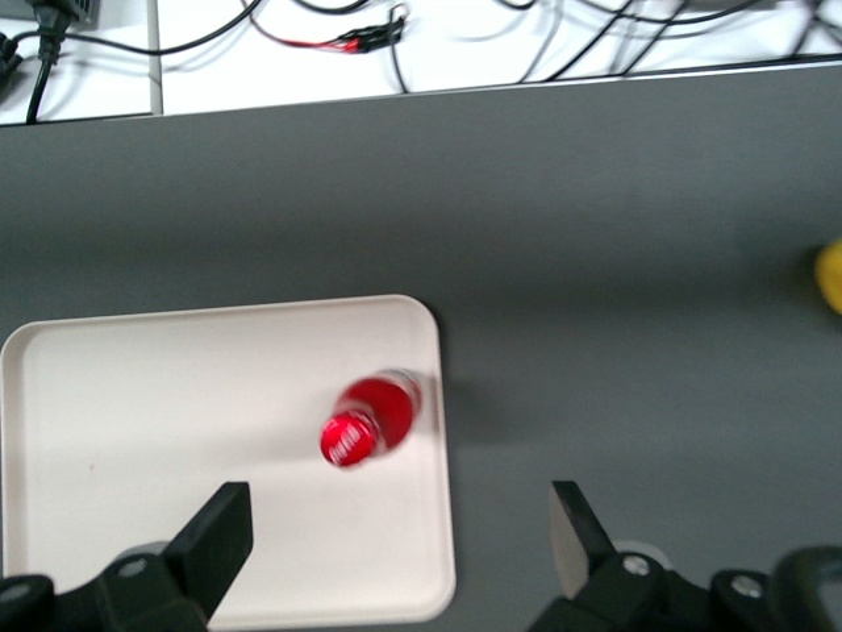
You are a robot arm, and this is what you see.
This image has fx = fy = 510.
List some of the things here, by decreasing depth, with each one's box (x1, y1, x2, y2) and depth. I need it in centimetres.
white tray: [0, 296, 455, 631]; 43.4 cm
red bottle: [321, 370, 421, 467]; 27.9 cm

